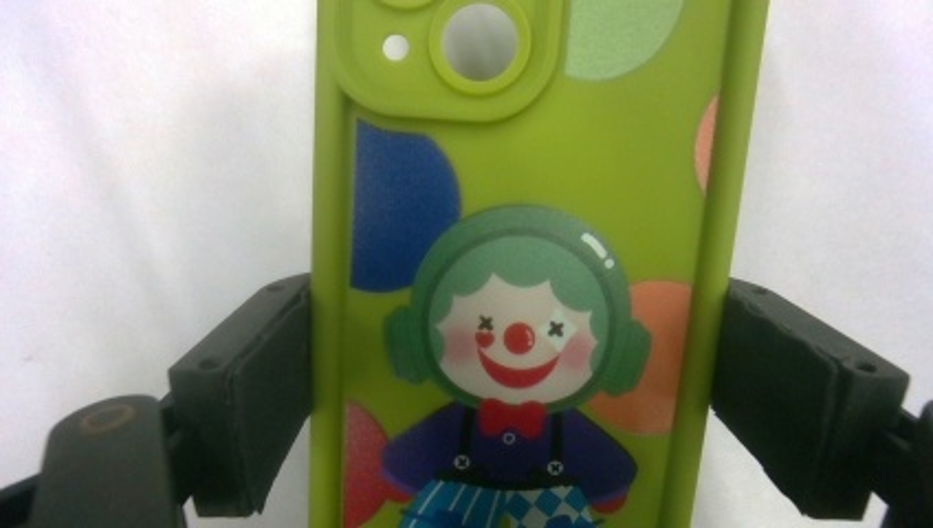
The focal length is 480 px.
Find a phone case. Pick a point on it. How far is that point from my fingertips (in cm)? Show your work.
Where the fingertips would meet: pixel (503, 291), depth ≈ 11.2 cm
Phone case: pixel (529, 179), depth ≈ 7.9 cm
Forward = object depth - fingertip depth = 7.9 - 11.2 = -3.3 cm
Right of the fingertips ≈ 0.2 cm
Down from the fingertips ≈ -2.0 cm
Straight-line distance = √(forward² + right² + down²) = √((-3.3)² + 0.2² + (-2.0)²) = 3.9 cm
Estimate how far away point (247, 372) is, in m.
0.06
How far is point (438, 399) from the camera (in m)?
0.08
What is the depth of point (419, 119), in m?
0.08
